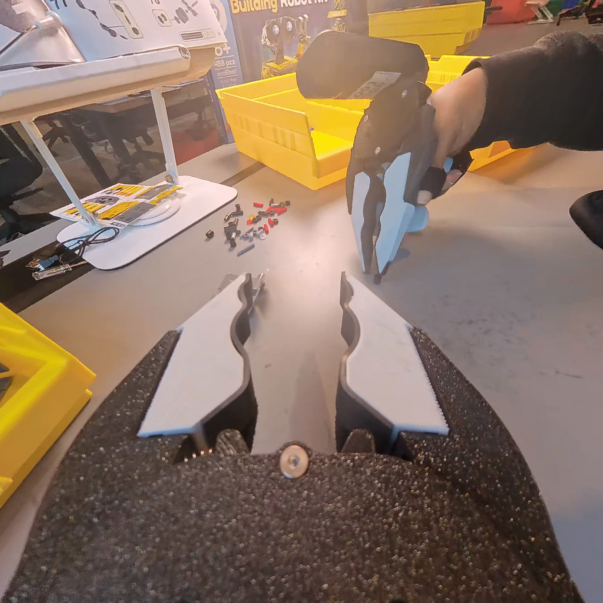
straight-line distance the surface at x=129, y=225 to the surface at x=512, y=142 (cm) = 47.2
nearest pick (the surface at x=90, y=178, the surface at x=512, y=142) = surface at x=512, y=142
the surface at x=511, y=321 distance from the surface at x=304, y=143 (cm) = 31.6
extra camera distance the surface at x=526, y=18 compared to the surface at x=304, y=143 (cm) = 170.2
